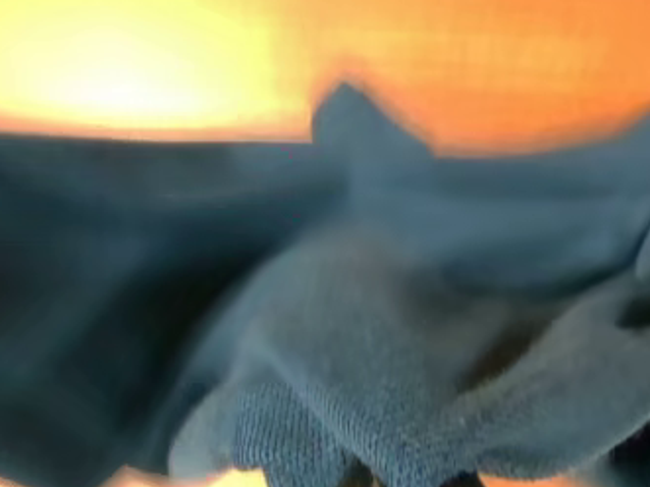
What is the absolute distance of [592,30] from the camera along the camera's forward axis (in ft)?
1.172

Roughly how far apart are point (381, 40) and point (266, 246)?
148mm

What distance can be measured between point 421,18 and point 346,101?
70 millimetres

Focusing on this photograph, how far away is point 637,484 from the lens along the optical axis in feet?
1.049

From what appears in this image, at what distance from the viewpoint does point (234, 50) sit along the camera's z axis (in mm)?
430

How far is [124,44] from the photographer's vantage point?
1.499 feet

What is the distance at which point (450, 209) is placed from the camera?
1.191 feet

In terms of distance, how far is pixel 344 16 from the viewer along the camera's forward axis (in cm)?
40.8

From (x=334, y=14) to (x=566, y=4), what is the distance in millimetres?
146

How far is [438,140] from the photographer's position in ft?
1.239

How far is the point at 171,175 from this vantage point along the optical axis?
0.416 m

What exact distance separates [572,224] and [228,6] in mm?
267

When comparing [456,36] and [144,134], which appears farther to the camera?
[144,134]

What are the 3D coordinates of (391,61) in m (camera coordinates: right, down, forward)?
(0.043, -0.114, 0.394)

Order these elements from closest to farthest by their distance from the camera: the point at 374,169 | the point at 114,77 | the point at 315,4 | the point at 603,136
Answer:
the point at 603,136, the point at 374,169, the point at 315,4, the point at 114,77

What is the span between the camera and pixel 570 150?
34.7 cm

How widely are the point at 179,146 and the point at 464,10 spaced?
20.2 cm

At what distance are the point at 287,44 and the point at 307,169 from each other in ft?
0.291

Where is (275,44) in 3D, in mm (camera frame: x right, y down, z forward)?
(-30, -130, 421)

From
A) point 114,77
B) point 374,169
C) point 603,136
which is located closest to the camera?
point 603,136

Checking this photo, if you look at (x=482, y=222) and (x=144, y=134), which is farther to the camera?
(x=144, y=134)

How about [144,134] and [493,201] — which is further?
[144,134]

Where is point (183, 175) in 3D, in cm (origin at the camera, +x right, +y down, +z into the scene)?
(-8.6, -4.3, 41.4)
